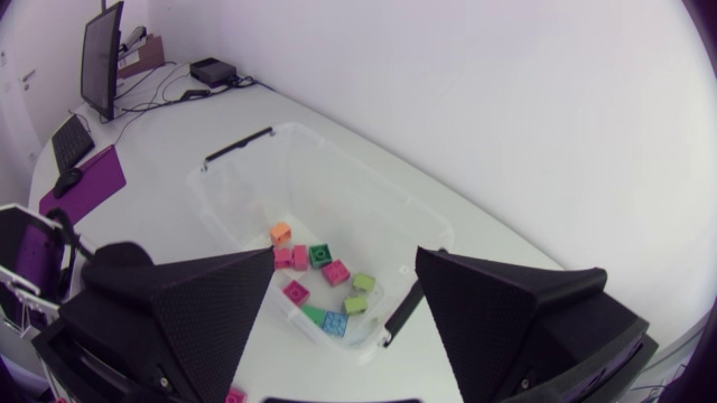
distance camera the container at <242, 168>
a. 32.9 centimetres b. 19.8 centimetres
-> a
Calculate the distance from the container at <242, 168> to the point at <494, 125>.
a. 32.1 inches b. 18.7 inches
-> b
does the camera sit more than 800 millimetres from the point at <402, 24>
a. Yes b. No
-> b
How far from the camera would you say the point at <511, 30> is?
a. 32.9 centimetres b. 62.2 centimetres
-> a
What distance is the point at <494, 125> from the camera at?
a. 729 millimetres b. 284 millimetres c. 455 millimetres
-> c
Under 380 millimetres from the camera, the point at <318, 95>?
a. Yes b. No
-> b
